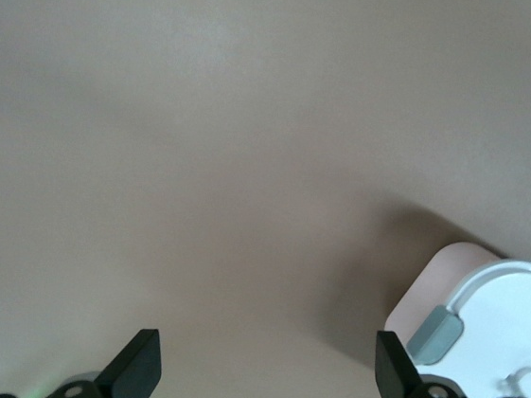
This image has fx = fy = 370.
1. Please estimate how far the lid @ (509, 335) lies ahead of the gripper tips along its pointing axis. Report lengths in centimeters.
The lid @ (509, 335): 21.2 cm.
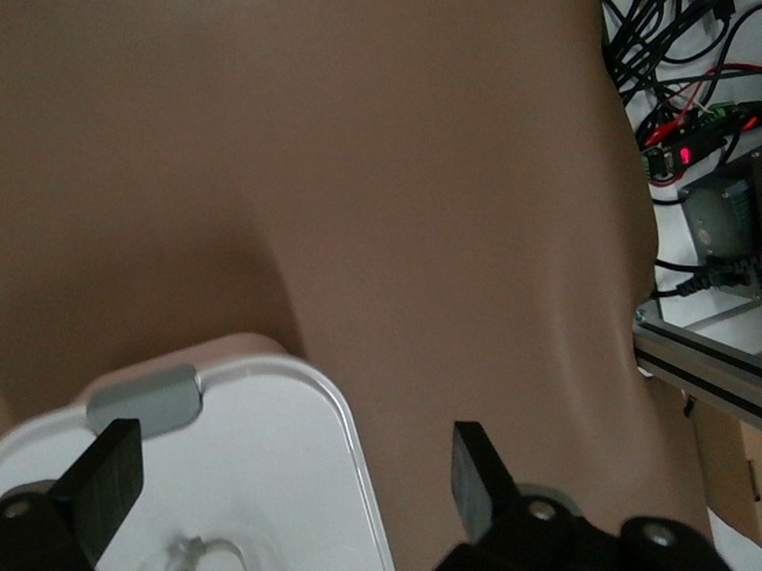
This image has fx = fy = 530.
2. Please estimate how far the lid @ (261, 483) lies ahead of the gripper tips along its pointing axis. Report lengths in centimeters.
The lid @ (261, 483): 16.4 cm.
